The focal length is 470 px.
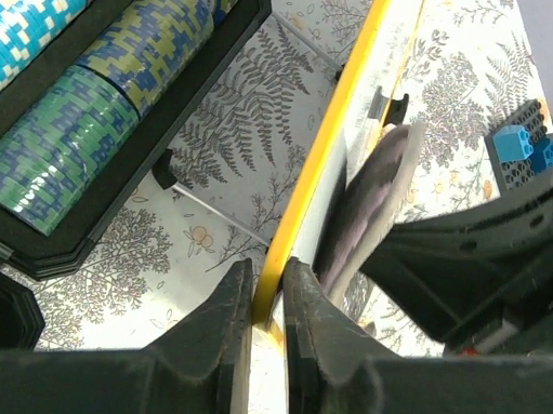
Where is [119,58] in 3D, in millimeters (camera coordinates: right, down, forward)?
(-71, -67, 210)

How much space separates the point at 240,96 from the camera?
12.87 inches

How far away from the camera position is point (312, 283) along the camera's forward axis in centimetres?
12.3

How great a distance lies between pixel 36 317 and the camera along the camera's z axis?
190 mm

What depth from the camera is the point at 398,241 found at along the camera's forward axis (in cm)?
24.4

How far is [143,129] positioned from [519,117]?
487 millimetres

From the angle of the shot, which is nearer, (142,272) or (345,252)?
(345,252)

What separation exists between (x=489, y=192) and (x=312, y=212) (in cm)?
44.3

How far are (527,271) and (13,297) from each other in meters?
0.216

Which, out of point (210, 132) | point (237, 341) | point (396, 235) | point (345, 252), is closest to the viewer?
point (237, 341)

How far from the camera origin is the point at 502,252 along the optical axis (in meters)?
0.202

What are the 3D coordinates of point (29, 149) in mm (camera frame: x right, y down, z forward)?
(-100, -23, 189)

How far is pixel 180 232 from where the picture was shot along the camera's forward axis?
0.295 metres

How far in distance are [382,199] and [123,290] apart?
0.545 ft

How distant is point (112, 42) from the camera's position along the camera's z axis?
21.2cm

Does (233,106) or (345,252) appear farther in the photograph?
(233,106)

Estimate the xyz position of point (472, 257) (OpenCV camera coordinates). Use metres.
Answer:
(0.091, 0.024, 0.215)

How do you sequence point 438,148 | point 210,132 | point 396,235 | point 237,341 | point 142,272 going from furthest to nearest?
point 438,148 → point 210,132 → point 142,272 → point 396,235 → point 237,341

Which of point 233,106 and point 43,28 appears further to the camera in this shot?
point 233,106

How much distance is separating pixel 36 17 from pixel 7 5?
0.011 m

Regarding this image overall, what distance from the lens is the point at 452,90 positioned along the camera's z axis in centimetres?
48.5

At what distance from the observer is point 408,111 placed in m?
0.439

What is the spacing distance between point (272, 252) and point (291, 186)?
221 mm
